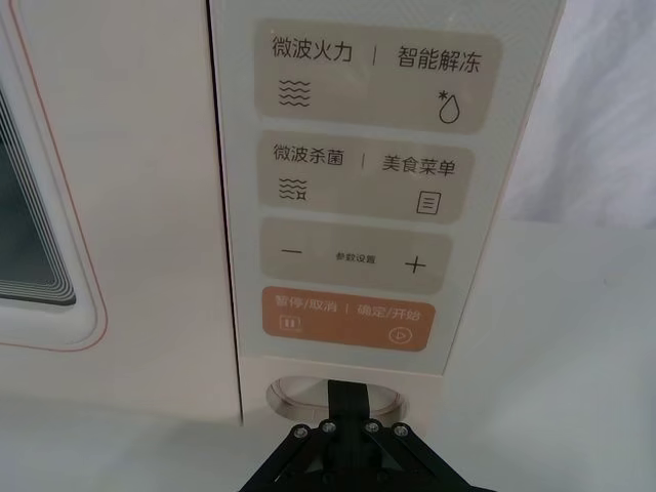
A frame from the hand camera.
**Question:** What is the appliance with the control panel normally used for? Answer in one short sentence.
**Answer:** It is a microwave, used for heating and defrosting food.

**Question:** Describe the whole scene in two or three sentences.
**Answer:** A pale microwave is seen close up, with part of its door and dark window on the left and a control panel with Chinese labels in the middle. The panel has three beige sections and an orange one below them. A black gripper reaches in from the bottom edge, and the surroundings are whitish.

**Question:** Tell me the distance from the camera to the surface at column 523, row 400. Answer in a sentence.
**Answer:** The surface at column 523, row 400 sits about 0.222 meters away.

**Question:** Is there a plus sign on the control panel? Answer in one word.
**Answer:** Yes

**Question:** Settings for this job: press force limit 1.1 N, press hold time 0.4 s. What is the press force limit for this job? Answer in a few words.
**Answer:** 1.1 N

